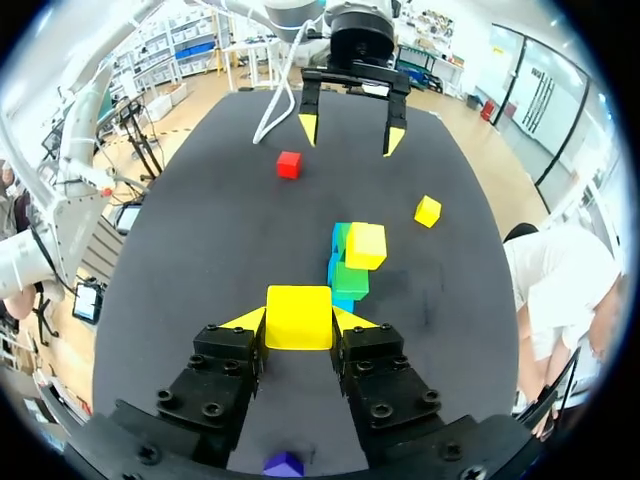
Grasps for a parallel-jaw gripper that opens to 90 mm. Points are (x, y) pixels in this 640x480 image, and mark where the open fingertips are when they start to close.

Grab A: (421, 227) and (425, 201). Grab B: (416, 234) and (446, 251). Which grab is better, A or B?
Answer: A

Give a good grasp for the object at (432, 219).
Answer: [[410, 207], [439, 222]]

